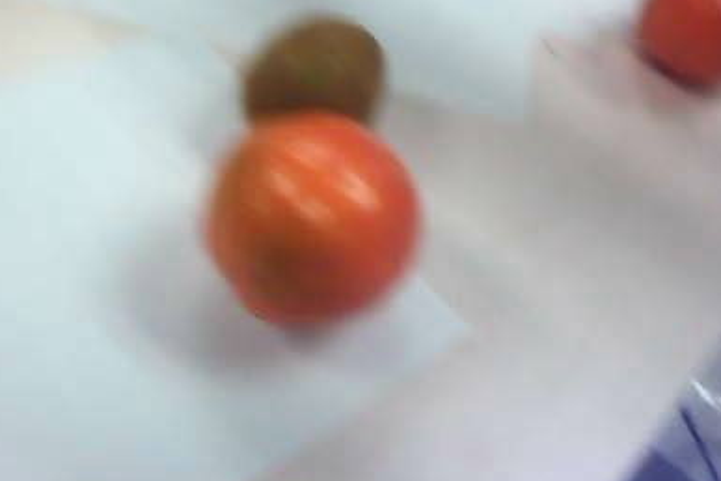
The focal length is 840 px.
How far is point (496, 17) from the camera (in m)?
0.461
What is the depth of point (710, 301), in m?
0.357
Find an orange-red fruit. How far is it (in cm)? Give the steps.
Position in the image: (315, 215)
Opposite edges: (237, 292), (385, 144)
Apparent span = sqrt((385 - 237)**2 + (292 - 144)**2) = 209 px
Physical span ~ 6.9 cm
Distance = focal length * physical span / apparent span = 840 * 6.9 / 209 = 27.7 cm
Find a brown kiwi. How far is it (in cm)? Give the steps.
Position in the image: (323, 66)
Opposite edges: (250, 66), (383, 70)
Apparent span = sqrt((383 - 250)**2 + (70 - 66)**2) = 133 px
Physical span ~ 5.6 cm
Distance = focal length * physical span / apparent span = 840 * 5.6 / 133 = 35.4 cm
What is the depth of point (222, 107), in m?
0.388
